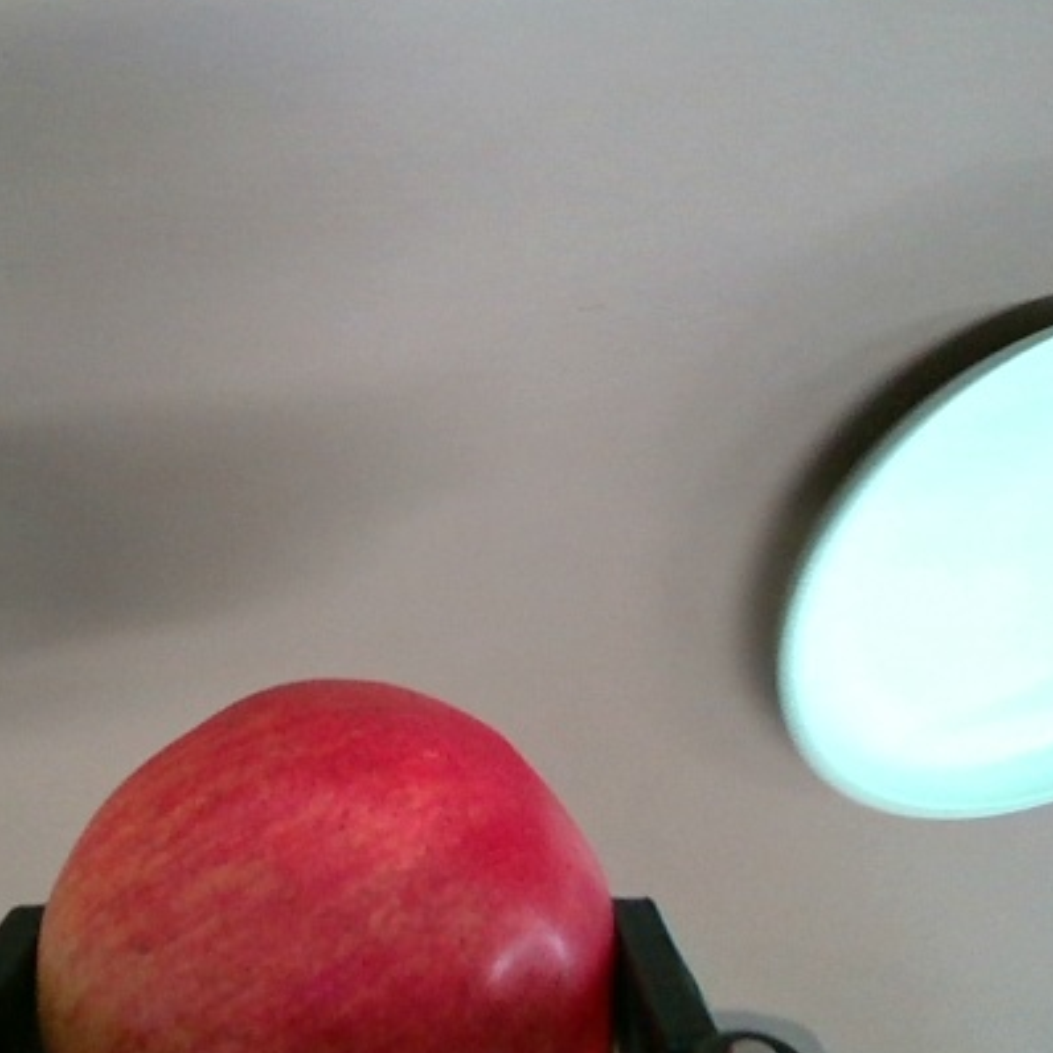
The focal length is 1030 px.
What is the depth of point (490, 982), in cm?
11.8
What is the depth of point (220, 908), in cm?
11.7
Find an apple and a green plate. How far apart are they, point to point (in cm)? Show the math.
Apple: pixel (329, 935), depth ≈ 11.5 cm
Green plate: pixel (1017, 604), depth ≈ 40.2 cm
Difference across the image ≈ 25.2 cm
Depth difference = 40.2 - 11.5 = 28.7 cm
Distance = √(difference across the image² + depth difference²) = √(25.2² + 28.7²) = 38.2 cm
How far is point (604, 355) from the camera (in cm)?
32.8
